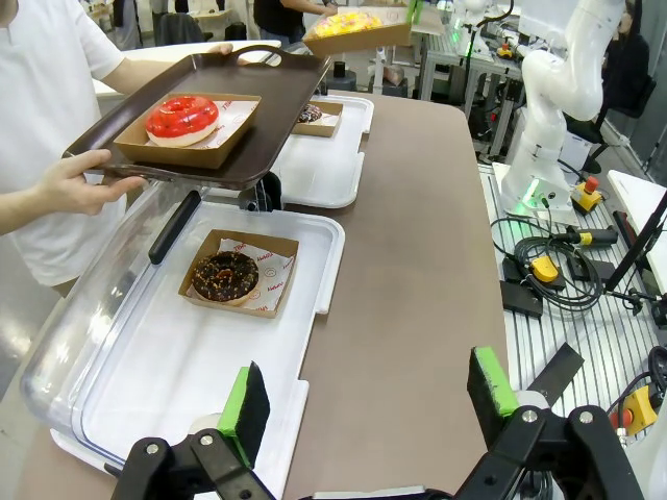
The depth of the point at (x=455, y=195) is 70.2 centimetres.
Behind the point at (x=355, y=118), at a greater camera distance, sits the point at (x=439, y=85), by 193.0 centimetres.
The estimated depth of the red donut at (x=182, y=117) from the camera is 39.0 centimetres.
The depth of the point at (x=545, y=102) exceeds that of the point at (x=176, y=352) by 31.1 centimetres.
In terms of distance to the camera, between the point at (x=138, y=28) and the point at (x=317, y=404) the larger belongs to the point at (x=138, y=28).
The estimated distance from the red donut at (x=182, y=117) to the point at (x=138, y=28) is 396.7 centimetres.
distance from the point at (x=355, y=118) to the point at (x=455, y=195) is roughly 33.6 centimetres
